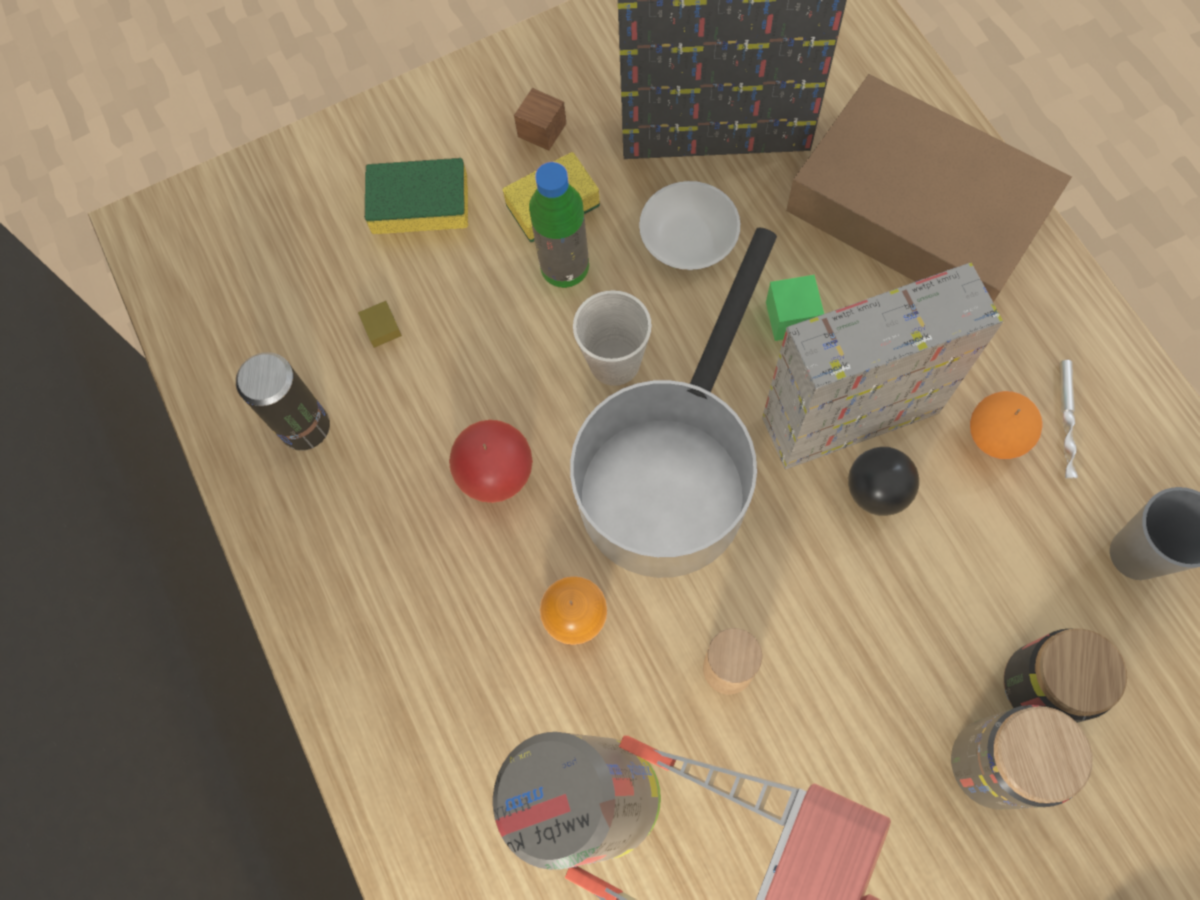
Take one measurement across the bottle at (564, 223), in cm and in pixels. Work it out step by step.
Physical span ≈ 5.1 cm
Edge pixels: (532, 228), (584, 221)
Span in the image = √((584 - 532)² + (228 - 221)²) = 52 px
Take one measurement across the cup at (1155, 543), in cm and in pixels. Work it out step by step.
Physical span ≈ 7.4 cm
Edge pixels: (1155, 495), (1155, 577)
Span in the image = 577 - 495 = 82 px
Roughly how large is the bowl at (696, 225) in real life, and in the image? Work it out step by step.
Physical span ≈ 10.6 cm
Edge pixels: (639, 225), (739, 225)
Span in the image = 739 - 639 = 100 px
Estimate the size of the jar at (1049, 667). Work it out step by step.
Physical span ≈ 10.0 cm
Edge pixels: (1009, 658), (1125, 686)
Span in the image = √((1125 - 1009)² + (686 - 658)²) = 119 px
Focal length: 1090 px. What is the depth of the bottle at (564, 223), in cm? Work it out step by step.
Depth = focal length × physical span / span in the image = 1090 × 5.1 / 52 = 106.9 cm
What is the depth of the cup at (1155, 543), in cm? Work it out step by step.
Depth = focal length × physical span / span in the image = 1090 × 7.4 / 82 = 98.4 cm
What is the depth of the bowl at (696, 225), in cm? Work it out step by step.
Depth = focal length × physical span / span in the image = 1090 × 10.6 / 100 = 115.5 cm
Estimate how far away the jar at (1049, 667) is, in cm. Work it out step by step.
Depth = focal length × physical span / span in the image = 1090 × 10.0 / 119 = 91.6 cm
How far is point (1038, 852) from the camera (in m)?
0.962
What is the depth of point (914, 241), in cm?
109.6
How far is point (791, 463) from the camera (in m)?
1.074
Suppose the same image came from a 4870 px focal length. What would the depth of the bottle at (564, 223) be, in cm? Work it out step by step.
Depth = focal length × physical span / span in the image = 4870 × 5.1 / 52 = 477.6 cm
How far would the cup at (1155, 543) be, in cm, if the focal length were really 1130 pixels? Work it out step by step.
Depth = focal length × physical span / span in the image = 1130 × 7.4 / 82 = 102.0 cm
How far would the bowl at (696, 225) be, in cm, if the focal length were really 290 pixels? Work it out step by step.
Depth = focal length × physical span / span in the image = 290 × 10.6 / 100 = 30.7 cm
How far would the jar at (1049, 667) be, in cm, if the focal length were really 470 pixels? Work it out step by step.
Depth = focal length × physical span / span in the image = 470 × 10.0 / 119 = 39.5 cm
